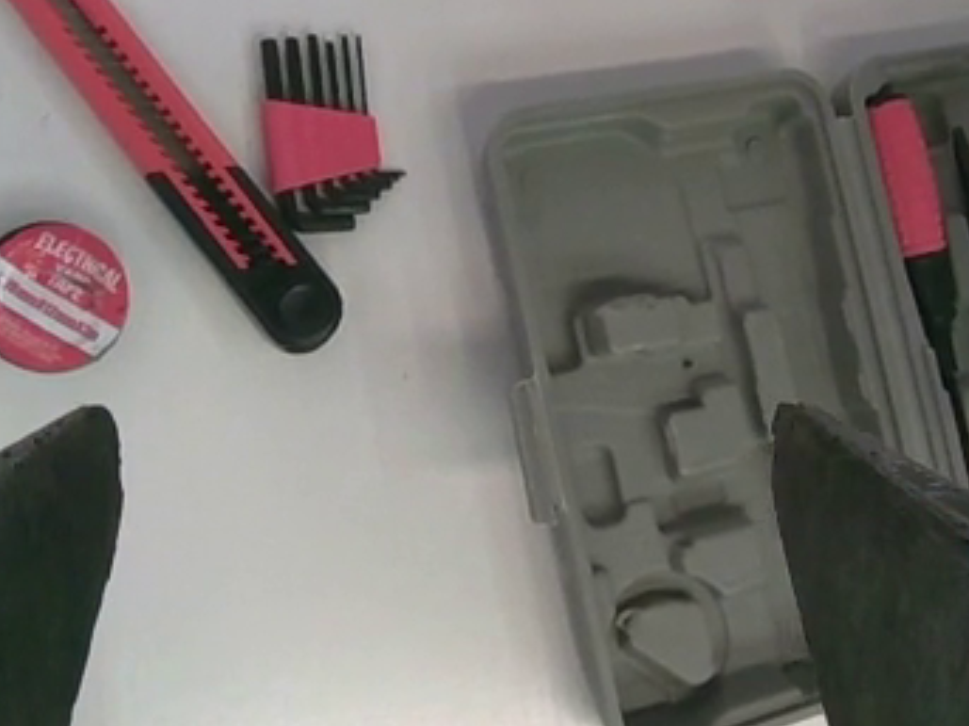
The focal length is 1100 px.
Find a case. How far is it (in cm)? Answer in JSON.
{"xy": [693, 227], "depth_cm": 35.8}
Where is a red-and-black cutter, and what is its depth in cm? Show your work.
Location: (165, 139)
Opposite edges: (123, 148), (185, 99)
Span in pixels = √((185 - 123)² + (148 - 99)²) = 79 px
Physical span ≈ 2.3 cm
Distance from the camera = focal length × physical span / span in pixels = 1100 × 2.3 / 79 = 32.0 cm
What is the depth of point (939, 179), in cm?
38.1
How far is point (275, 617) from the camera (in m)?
0.323
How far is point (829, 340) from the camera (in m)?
0.370
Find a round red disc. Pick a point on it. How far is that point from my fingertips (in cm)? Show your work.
Where the fingertips would meet: pixel (443, 436), depth ≈ 14.9 cm
Round red disc: pixel (46, 295), depth ≈ 30.7 cm
Forward = object depth - fingertip depth = 30.7 - 14.9 = 15.8 cm
Right of the fingertips ≈ -11.3 cm
Down from the fingertips ≈ -2.0 cm
Straight-line distance = √(forward² + right² + down²) = √(15.8² + (-11.3)² + (-2.0)²) = 19.5 cm
